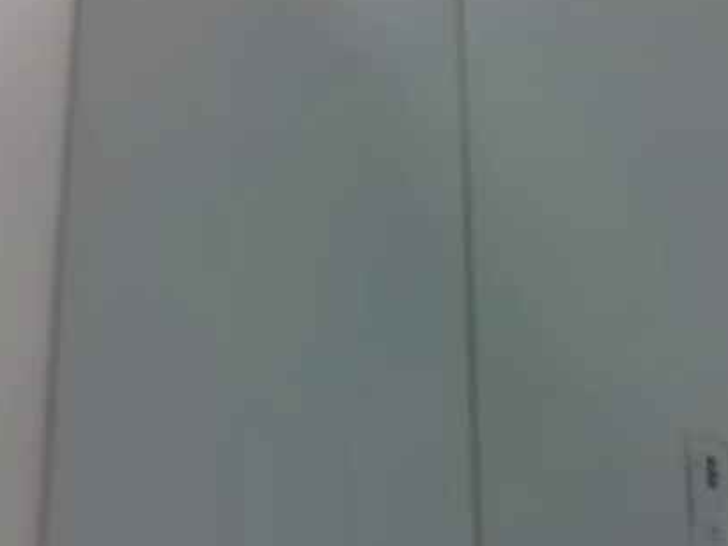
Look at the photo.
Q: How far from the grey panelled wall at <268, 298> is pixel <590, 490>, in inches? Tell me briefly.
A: The estimated distance from the grey panelled wall at <268, 298> to pixel <590, 490> is 10.6 inches.
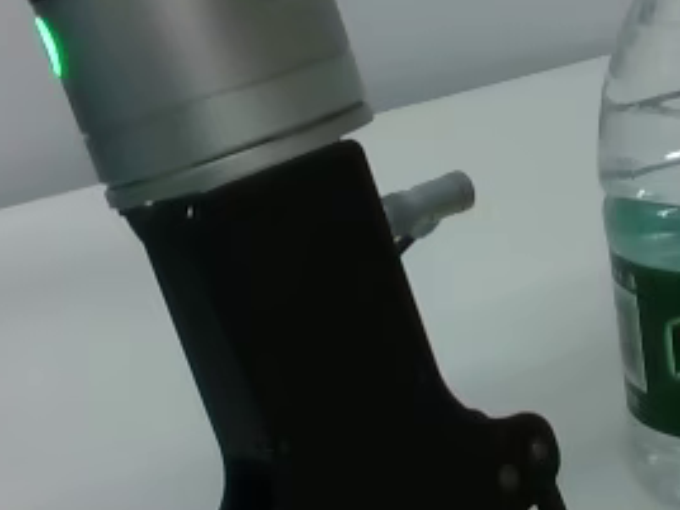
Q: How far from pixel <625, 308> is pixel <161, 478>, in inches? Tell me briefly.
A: The estimated distance from pixel <625, 308> to pixel <161, 478> is 7.0 inches.
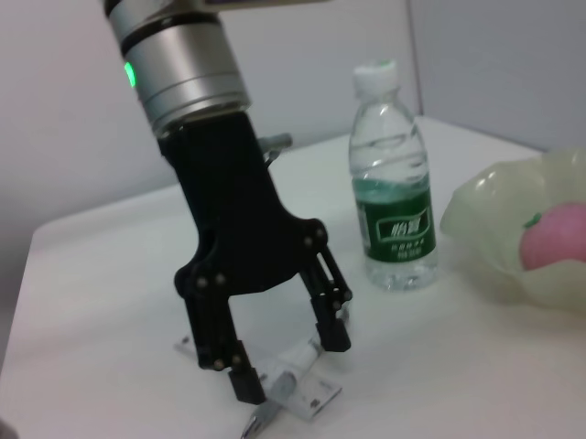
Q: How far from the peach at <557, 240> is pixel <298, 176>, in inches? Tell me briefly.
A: The estimated distance from the peach at <557, 240> to pixel <298, 176> is 16.0 inches.
